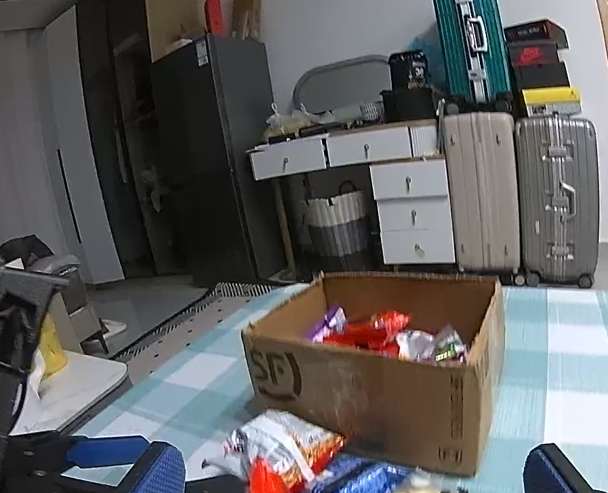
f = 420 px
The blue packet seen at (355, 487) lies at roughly 10.1in from the camera.
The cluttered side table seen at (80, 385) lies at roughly 32.3in from the camera.
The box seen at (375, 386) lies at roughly 11.8in from the camera.
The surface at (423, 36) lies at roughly 84.4in from the camera.
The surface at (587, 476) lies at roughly 9.5in from the camera.
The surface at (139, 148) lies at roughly 112.5in from the camera.
